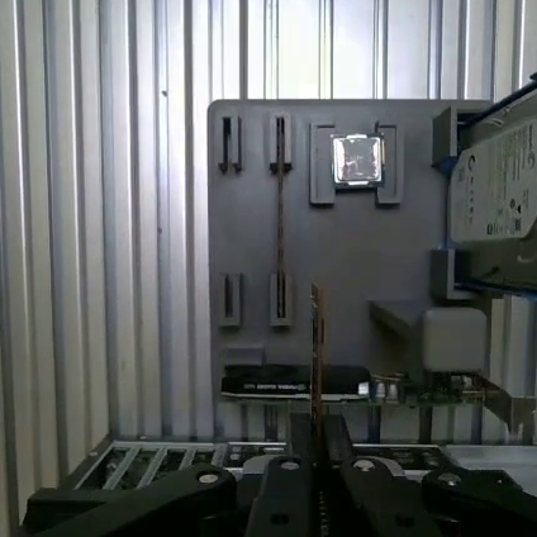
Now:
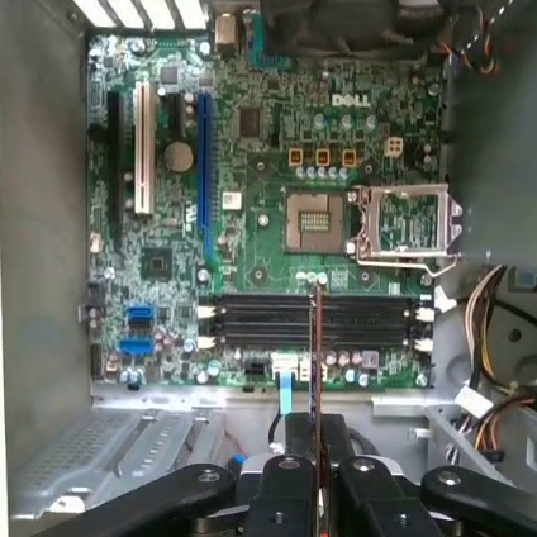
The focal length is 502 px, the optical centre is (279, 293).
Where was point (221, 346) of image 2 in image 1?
out of view
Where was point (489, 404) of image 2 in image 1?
out of view
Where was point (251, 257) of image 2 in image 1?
out of view
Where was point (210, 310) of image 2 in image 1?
out of view
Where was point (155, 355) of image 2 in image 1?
out of view
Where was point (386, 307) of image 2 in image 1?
out of view
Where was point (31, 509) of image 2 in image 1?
out of view
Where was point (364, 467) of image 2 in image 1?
on the gripper
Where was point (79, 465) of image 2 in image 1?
out of view
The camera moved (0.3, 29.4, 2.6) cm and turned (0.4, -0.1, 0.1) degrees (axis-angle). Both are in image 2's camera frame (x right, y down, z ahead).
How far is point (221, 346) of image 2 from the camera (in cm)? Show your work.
Match in image 1: out of view, so can't triangulate
Estimated depth ≈ 35.7 cm
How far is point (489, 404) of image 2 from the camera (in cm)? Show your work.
Match in image 1: out of view, so can't triangulate
Estimated depth ≈ 33.2 cm
